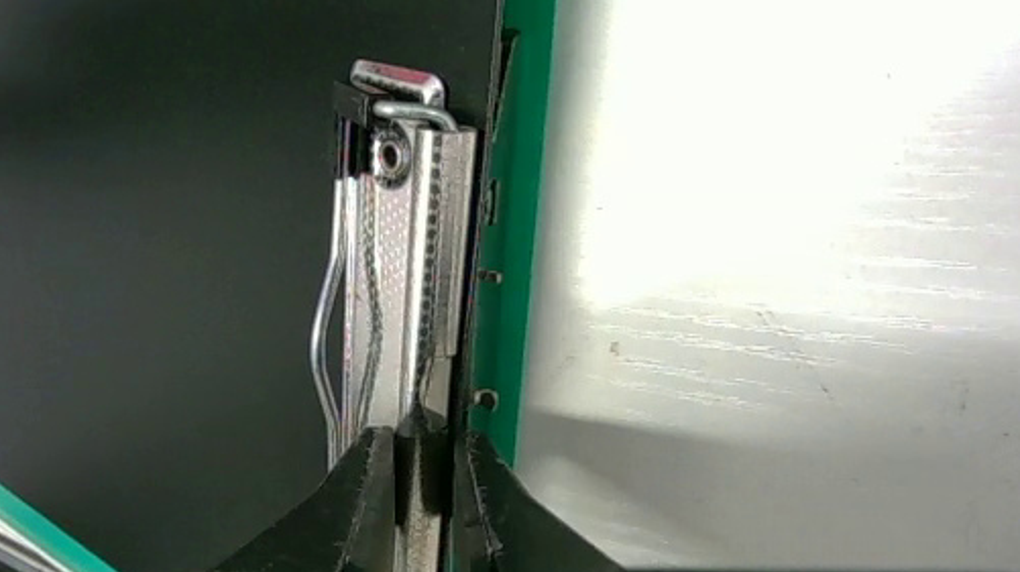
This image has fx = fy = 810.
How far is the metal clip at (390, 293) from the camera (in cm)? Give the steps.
Actual size ≈ 6.2 cm
Edges: (378, 424), (411, 69)
Size in the image = √((411 − 378)² + (424 − 69)²) = 357 px
Distance from the camera = focal length × actual size / size in the image = 810 × 6.2 / 357 = 14.1 cm
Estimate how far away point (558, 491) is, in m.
0.16
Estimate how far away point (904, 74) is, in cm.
10.6
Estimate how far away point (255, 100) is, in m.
0.17
